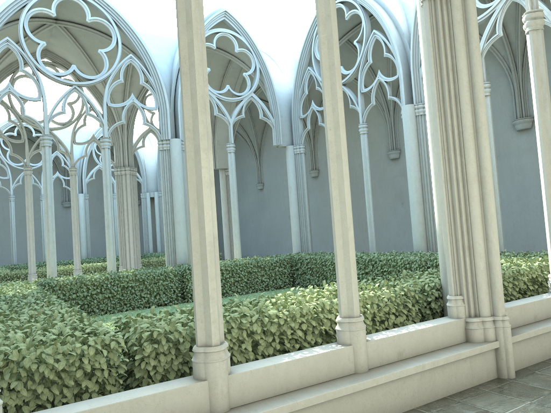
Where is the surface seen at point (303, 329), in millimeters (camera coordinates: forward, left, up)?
(4147, -241, -1068)

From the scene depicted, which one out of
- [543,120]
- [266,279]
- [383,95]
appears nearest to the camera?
[543,120]

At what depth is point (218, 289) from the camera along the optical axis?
11.1ft

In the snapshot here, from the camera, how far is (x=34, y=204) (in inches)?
1021

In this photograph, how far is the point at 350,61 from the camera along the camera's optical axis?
16496mm

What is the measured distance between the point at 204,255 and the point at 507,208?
39.1 ft

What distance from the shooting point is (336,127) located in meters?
4.04

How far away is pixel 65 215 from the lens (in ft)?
87.7

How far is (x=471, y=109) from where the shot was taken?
4.77 metres

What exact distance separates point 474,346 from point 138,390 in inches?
121

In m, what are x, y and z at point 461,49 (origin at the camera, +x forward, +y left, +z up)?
(4.80, -1.87, 1.58)

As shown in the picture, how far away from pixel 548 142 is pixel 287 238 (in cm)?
1693

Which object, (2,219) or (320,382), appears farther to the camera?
(2,219)

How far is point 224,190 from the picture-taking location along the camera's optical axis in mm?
17904

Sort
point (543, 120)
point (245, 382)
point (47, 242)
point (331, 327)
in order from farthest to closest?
point (47, 242) → point (543, 120) → point (331, 327) → point (245, 382)

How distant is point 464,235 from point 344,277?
4.98 feet

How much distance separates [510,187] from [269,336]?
440 inches

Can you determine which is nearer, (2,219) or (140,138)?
(140,138)

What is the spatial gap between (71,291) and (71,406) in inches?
290

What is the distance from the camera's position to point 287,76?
588 inches

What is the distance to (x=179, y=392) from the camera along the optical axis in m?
3.11

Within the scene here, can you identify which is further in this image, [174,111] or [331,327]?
[174,111]

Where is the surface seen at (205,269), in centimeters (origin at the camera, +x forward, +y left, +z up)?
(330, 48, -44)
